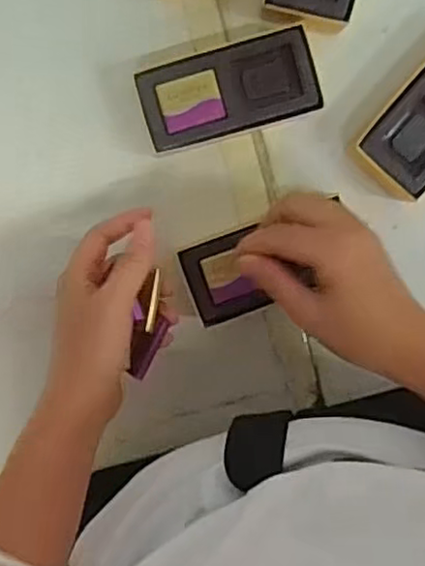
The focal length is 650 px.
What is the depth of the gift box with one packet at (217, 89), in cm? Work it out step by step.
Opposite edges: (143, 114), (314, 66)
Actual size ≈ 11.7 cm
Apparent size = sqrt((314 - 143)^2 + (114 - 66)^2) = 178 px
Distance = focal length * actual size / apparent size = 650 * 11.7 / 178 = 42.7 cm
